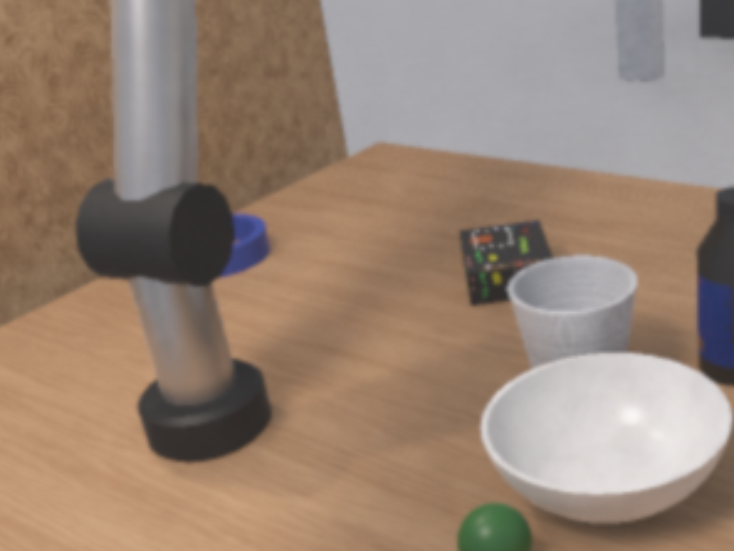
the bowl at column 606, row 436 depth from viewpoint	0.63 m
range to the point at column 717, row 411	0.58 m
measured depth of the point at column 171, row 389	0.69 m
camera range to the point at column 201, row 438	0.68 m
